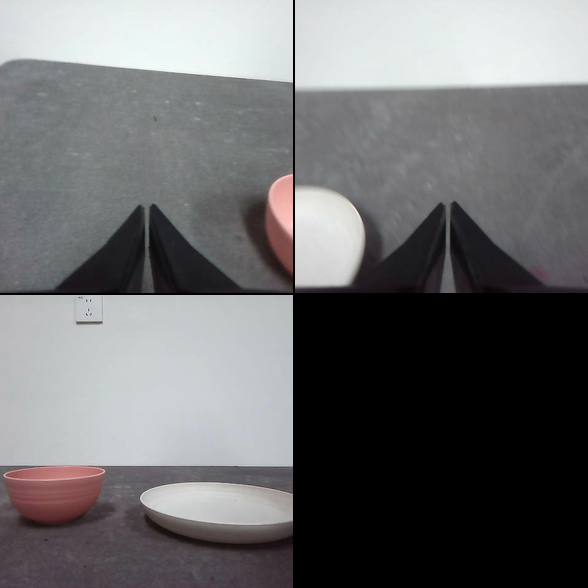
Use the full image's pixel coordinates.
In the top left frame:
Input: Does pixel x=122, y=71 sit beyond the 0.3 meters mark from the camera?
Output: Yes
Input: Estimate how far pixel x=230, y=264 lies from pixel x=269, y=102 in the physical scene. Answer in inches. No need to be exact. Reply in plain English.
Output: The straight-line distance between pixel x=269, y=102 and pixel x=230, y=264 is 18 inches.
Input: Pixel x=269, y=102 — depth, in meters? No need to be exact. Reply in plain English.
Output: The z-distance from the camera to pixel x=269, y=102 is 0.61 meters.
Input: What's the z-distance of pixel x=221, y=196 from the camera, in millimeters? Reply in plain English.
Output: Looking through the camera, pixel x=221, y=196 is about 331 millimeters away.
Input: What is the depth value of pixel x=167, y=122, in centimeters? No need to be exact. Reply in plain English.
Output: Along the camera's viewing axis, pixel x=167, y=122 is 48 centimeters out.
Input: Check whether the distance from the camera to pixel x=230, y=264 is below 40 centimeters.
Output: Yes
